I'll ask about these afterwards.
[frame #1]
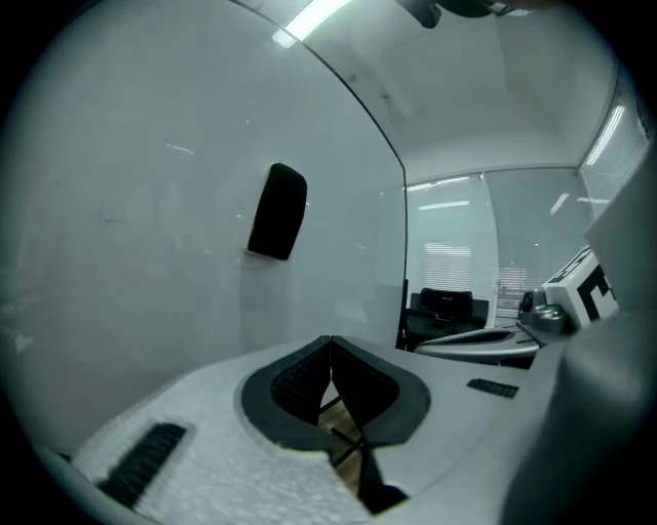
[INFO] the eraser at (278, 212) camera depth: 15.5 cm
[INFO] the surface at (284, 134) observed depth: 19.2 cm
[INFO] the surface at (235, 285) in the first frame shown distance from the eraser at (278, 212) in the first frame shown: 9.3 cm
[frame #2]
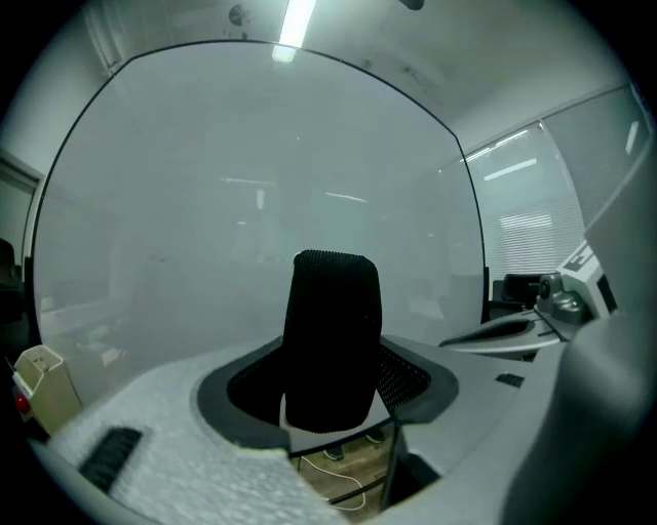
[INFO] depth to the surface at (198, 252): 12.8 cm
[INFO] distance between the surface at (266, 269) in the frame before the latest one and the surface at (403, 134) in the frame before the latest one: 277.8 cm
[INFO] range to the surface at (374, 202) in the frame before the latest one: 40.5 cm
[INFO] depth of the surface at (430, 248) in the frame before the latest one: 154.1 cm
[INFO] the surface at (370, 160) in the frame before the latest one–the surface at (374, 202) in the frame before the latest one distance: 13.1 cm
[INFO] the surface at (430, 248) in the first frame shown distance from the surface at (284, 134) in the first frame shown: 180.7 cm
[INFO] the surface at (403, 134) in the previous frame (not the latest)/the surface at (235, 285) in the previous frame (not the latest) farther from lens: the surface at (403, 134) in the previous frame (not the latest)
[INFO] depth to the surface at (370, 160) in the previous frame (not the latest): 39.6 cm
